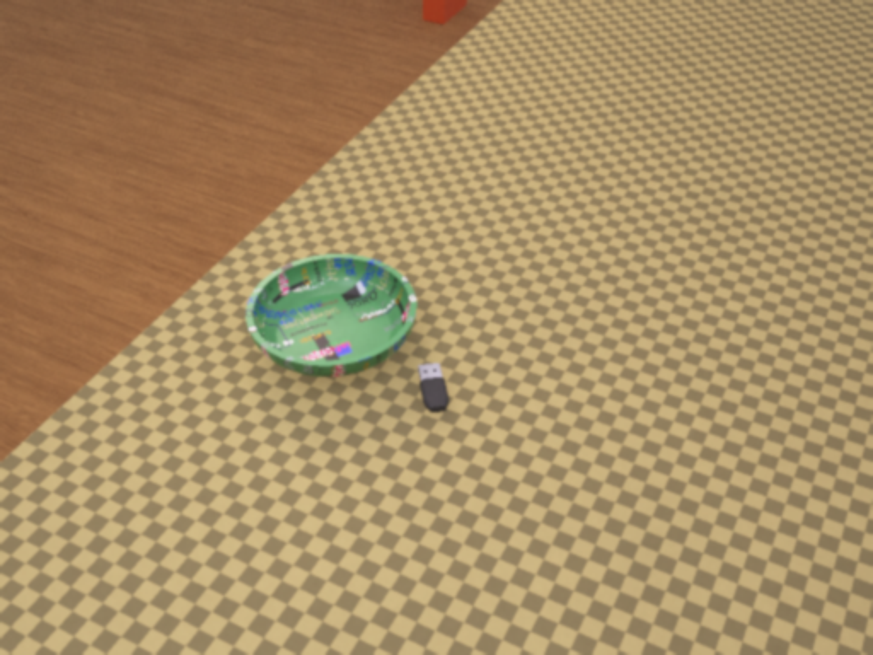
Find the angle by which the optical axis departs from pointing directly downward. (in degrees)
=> 48
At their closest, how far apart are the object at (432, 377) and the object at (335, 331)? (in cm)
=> 1.4
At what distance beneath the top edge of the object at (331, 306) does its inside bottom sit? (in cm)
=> 1.9
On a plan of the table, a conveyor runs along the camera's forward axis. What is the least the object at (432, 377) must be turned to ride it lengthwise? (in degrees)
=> 9
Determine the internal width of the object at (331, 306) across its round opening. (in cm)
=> 8.9
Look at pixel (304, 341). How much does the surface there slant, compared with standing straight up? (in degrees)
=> 90
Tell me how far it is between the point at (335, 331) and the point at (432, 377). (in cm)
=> 6.9
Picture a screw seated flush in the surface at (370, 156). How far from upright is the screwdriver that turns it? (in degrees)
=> 0
